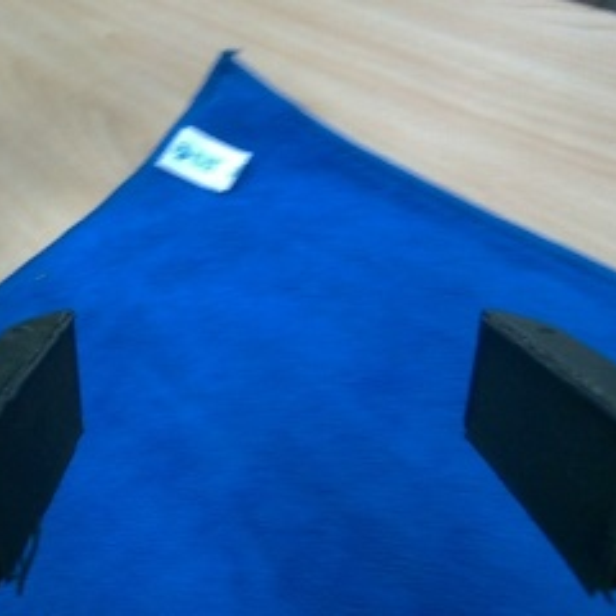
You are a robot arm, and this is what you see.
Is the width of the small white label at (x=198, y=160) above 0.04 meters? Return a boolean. False
